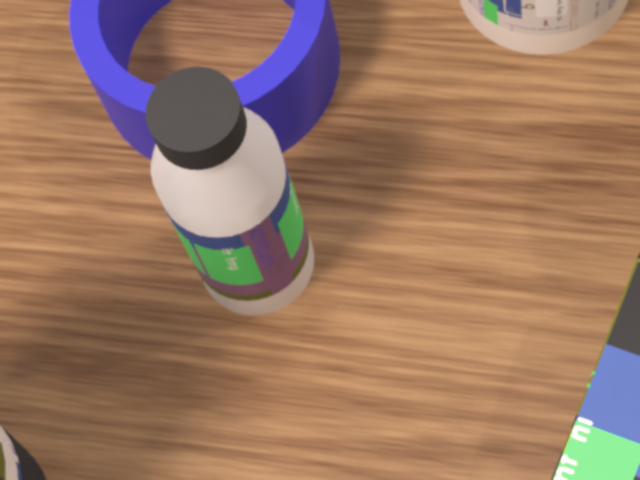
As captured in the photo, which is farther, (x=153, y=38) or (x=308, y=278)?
(x=153, y=38)

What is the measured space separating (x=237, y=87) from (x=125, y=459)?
142mm

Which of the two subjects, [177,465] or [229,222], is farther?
[177,465]

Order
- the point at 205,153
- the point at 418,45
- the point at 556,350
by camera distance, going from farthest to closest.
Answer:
the point at 418,45, the point at 556,350, the point at 205,153

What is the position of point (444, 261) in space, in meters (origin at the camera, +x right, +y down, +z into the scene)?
(0.047, 0.008, 0.609)

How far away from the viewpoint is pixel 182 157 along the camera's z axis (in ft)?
1.656

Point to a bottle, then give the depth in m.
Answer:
(228, 192), 0.523 m

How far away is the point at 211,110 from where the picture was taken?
1.657ft

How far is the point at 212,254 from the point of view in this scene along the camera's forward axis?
559 millimetres

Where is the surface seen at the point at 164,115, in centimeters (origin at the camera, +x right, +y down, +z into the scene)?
(-4.8, -3.9, 50.6)

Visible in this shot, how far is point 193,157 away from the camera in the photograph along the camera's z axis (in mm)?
504

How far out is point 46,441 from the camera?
1.973 ft

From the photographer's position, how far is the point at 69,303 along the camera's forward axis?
0.622 m

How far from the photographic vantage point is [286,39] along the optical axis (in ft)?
1.970

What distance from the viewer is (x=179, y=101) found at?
19.99 inches

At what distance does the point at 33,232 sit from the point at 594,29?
233 mm

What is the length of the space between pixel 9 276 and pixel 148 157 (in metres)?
0.071

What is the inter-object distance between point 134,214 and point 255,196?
0.116 meters
